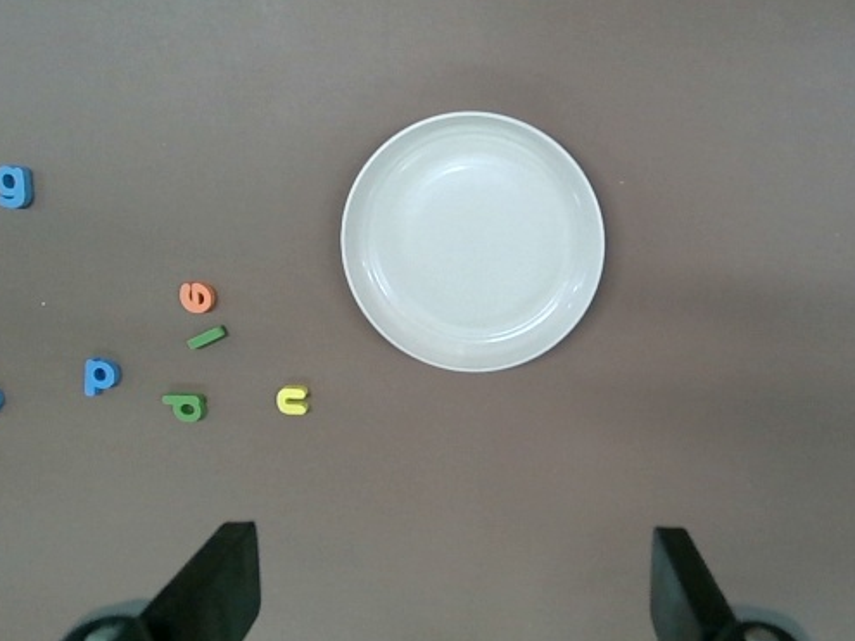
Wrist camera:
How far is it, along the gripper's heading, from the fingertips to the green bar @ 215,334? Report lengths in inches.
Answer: 15.2
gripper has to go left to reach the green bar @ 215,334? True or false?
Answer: true
